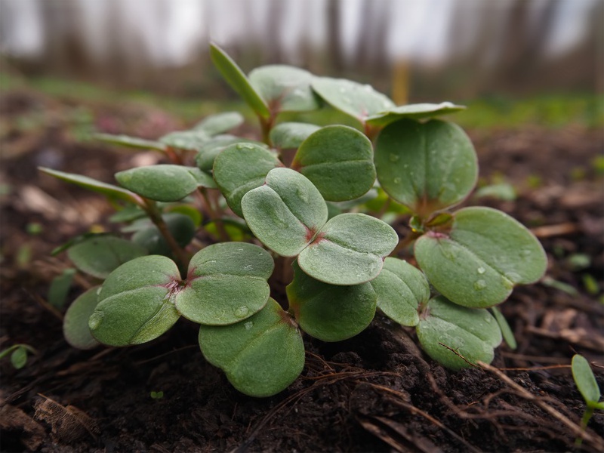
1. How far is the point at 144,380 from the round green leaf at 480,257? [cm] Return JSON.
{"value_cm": 5.8}
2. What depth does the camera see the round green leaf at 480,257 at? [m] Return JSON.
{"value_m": 0.090}
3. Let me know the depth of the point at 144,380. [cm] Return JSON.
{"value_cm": 9.2}
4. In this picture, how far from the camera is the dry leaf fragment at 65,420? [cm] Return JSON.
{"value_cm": 8.2}
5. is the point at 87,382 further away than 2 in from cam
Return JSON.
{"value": true}
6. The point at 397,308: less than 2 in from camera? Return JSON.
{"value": false}
